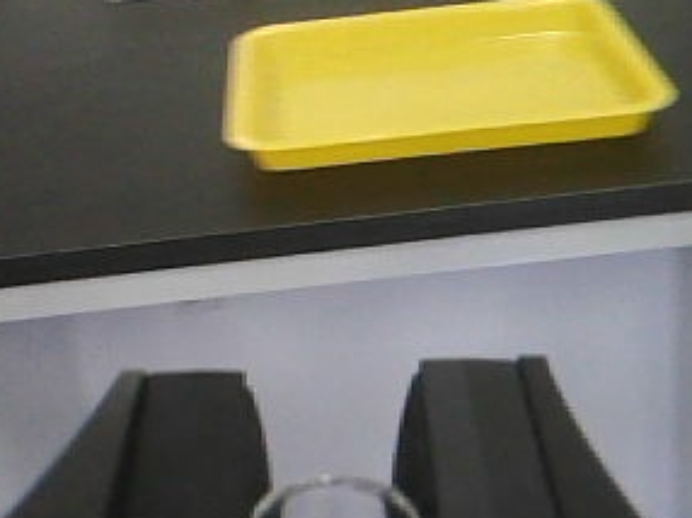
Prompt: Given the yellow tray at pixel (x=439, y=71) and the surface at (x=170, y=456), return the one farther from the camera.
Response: the yellow tray at pixel (x=439, y=71)

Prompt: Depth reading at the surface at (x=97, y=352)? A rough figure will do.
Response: roughly 1308 millimetres

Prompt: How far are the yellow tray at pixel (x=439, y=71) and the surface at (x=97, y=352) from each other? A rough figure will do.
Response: roughly 520 millimetres

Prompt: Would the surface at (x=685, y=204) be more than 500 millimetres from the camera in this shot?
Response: yes

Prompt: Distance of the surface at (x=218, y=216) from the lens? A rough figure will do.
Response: roughly 844 millimetres

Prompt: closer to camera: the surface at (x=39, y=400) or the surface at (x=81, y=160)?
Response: the surface at (x=81, y=160)

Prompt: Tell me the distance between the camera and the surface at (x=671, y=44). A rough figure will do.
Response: roughly 1037 millimetres

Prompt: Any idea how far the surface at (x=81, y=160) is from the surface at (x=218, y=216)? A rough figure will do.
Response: roughly 165 millimetres

